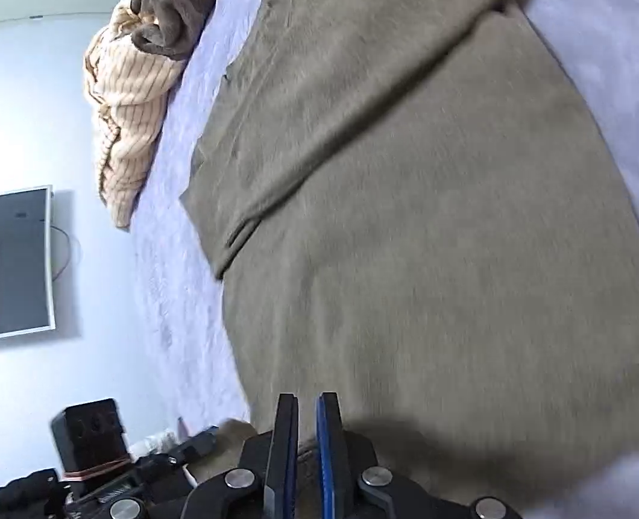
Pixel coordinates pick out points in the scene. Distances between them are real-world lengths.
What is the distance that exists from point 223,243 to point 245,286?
0.222 ft

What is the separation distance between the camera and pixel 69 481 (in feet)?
0.687

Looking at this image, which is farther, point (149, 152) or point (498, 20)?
point (149, 152)

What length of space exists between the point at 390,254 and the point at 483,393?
0.101 meters

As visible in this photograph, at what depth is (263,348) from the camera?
369mm

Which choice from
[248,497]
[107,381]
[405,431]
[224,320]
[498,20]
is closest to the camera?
[248,497]

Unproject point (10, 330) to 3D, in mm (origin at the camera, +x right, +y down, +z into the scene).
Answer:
(-1291, 241, 1137)

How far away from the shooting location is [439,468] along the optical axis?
17.5 cm

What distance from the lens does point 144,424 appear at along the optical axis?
1366mm

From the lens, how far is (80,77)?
1806mm

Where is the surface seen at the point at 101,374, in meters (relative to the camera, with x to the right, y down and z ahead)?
(-0.942, 0.469, 1.348)

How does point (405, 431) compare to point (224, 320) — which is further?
point (224, 320)

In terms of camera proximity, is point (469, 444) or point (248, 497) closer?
point (248, 497)

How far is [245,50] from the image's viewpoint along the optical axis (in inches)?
14.91

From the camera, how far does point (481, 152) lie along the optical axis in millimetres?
173

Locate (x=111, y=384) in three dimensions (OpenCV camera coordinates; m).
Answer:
(-0.897, 0.515, 1.354)

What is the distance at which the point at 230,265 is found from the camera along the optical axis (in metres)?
0.429

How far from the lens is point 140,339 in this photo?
59.23 inches

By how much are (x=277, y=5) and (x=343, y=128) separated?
0.187 meters

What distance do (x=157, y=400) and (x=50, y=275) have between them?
2.449 feet

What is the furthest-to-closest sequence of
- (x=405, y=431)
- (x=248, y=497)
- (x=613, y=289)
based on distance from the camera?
(x=405, y=431), (x=613, y=289), (x=248, y=497)

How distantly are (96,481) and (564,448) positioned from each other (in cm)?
30.8

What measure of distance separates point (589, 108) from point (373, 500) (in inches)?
6.66
